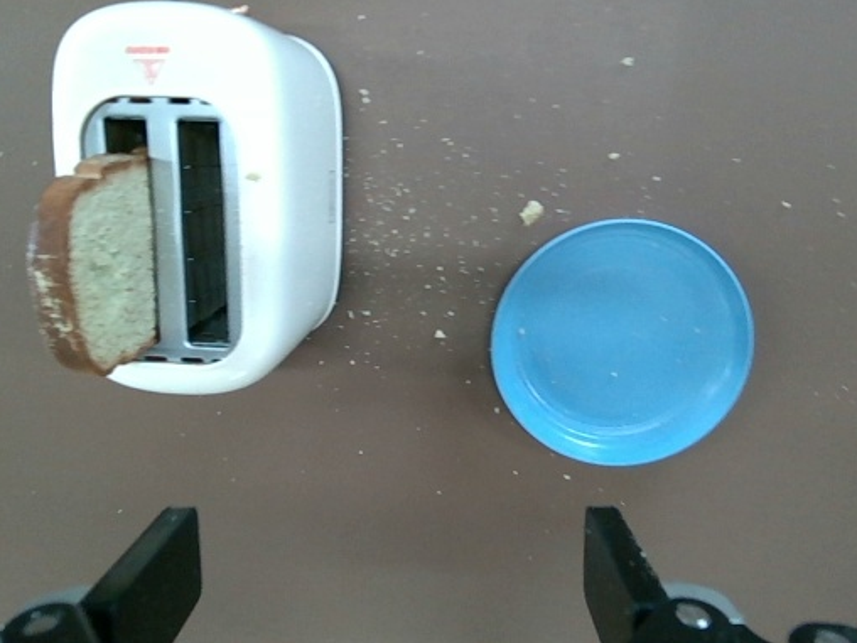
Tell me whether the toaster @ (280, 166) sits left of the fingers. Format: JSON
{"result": true}
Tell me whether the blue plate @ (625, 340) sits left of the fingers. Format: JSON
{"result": false}
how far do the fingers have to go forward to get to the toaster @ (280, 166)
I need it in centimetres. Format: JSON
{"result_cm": 20.4}
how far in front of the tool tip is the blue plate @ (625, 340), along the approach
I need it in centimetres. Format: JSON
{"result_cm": 35.4}
